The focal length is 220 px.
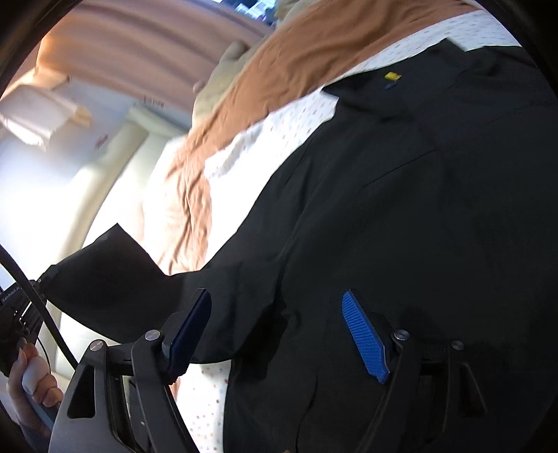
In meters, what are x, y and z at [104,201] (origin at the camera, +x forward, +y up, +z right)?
(0.811, 0.153, -0.810)

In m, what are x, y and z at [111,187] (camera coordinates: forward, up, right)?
(0.854, 0.229, -0.810)

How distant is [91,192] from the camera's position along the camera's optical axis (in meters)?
0.768

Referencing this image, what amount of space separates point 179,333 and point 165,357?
0.012 m

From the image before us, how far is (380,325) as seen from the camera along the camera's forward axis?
79 millimetres

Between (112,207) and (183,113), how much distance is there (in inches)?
31.97

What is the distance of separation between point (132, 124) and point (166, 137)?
26.2cm

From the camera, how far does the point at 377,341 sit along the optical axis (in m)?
0.069

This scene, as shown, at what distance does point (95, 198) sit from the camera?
2.555 feet

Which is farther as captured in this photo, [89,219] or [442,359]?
[89,219]

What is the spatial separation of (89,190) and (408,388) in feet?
3.940

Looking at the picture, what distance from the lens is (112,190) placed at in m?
0.855

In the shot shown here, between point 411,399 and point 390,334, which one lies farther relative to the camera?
point 390,334

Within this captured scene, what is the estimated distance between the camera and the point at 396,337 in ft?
0.222

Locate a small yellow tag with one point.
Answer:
(392, 76)

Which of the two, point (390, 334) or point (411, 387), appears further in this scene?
point (390, 334)

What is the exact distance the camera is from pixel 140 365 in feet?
0.172

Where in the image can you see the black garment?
(419, 209)

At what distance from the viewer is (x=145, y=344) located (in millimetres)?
63
